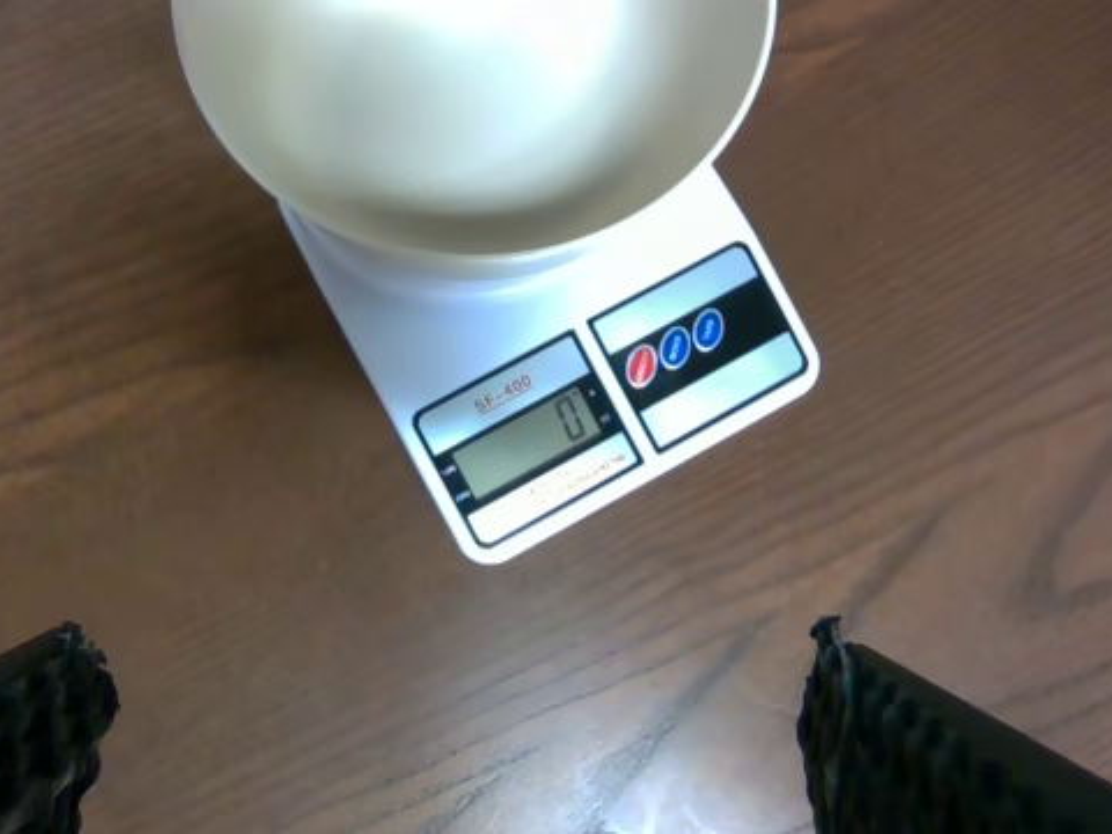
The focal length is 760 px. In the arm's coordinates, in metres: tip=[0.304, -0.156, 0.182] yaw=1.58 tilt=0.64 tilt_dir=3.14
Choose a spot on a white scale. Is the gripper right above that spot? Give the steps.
White scale: at (566, 378)
Where the gripper would land: (454, 600)
Error right in the image: about 0.040 m
Error up in the image: about 0.080 m
Image right, in the arm's axes = (cos(yaw), sin(yaw)) = (cos(1.58), sin(1.58)) = (-0.009, 1.000)
Image up, in the arm's axes = (-sin(yaw), cos(yaw)) = (-1.000, -0.009)
Move = error right * image right + error up * image up = 0.040 * (-0.009, 1.000) + 0.080 * (-1.000, -0.009) = (-0.080, 0.039) m
Goal = tip + move = (0.304, -0.156) + (-0.080, 0.039) = (0.224, -0.117) m
Distance to move = sqrt((-0.080)^2 + 0.039^2) = 0.089 m
Lined up (within 0.02 m)? 0.089 >= 0.02, so no
